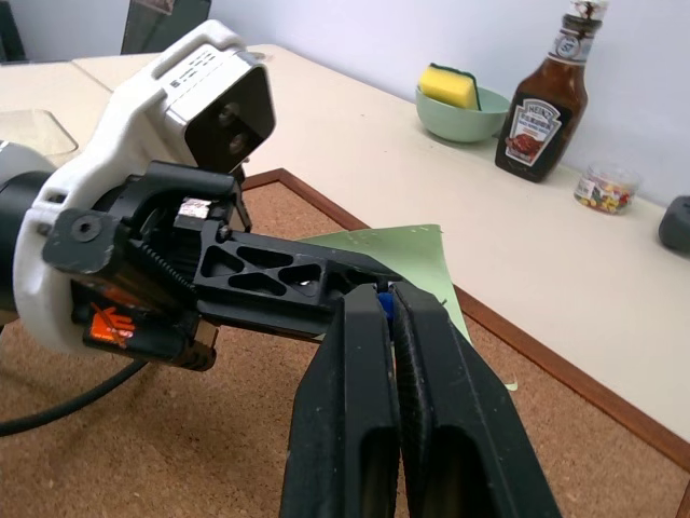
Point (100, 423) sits 21.6 centimetres from the camera.
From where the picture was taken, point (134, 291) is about 10.3 centimetres away.
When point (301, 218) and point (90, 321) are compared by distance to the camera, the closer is point (90, 321).
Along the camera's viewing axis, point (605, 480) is 22.5 centimetres out.
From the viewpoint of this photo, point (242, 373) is 25.1 centimetres away.
